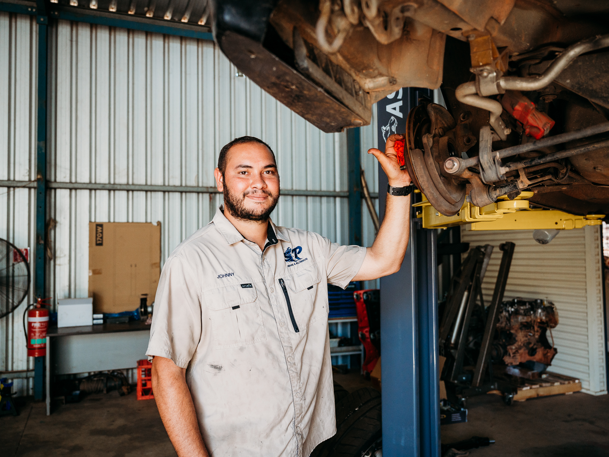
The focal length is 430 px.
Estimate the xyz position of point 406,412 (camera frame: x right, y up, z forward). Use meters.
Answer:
(0.53, -0.96, 2.22)

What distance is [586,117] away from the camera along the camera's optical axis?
143cm

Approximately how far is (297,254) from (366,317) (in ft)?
11.9

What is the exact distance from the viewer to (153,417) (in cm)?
425

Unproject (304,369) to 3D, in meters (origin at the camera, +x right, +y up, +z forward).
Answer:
(0.00, -0.50, 1.52)

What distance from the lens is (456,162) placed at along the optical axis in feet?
4.91

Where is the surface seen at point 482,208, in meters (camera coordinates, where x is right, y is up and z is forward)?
(0.84, 0.09, 2.01)

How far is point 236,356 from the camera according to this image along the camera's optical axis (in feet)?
4.56

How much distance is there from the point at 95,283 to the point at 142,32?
326 cm

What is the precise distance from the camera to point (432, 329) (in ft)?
7.55

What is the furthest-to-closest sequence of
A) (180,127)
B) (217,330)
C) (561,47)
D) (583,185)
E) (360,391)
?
(180,127) > (360,391) > (583,185) > (217,330) > (561,47)

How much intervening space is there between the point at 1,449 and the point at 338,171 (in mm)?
4928

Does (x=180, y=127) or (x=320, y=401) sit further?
(x=180, y=127)

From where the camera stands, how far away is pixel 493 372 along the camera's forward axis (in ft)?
17.1

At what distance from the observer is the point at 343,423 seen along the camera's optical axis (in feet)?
8.24

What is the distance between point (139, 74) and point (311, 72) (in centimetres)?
539

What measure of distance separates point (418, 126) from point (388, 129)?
0.66 m

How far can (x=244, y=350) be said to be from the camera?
1398mm

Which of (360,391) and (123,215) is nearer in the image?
(360,391)

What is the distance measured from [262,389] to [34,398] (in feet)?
15.6

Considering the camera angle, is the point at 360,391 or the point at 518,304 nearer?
the point at 360,391

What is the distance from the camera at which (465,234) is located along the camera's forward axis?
263 inches

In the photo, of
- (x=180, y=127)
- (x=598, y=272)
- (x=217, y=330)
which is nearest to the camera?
(x=217, y=330)
